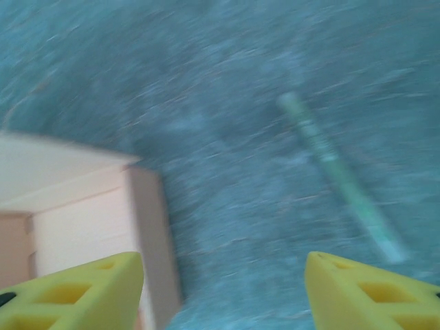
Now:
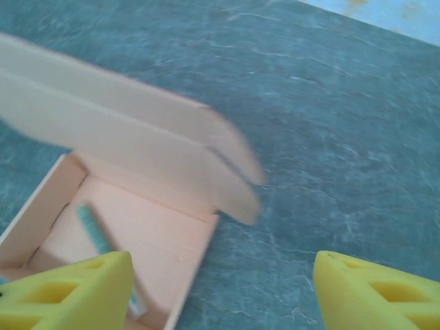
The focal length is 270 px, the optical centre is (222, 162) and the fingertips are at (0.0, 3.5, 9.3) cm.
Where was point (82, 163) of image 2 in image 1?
[15, 212]
